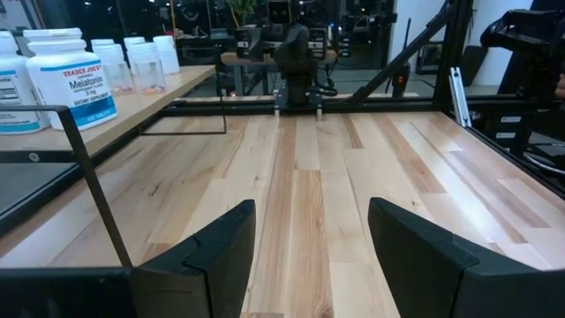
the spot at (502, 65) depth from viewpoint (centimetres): 314.2
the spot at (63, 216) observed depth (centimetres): 39.3
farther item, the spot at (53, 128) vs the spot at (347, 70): spot at (347, 70)
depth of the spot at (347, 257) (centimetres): 31.0
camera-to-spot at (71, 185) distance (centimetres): 46.6
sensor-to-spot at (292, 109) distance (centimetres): 73.6
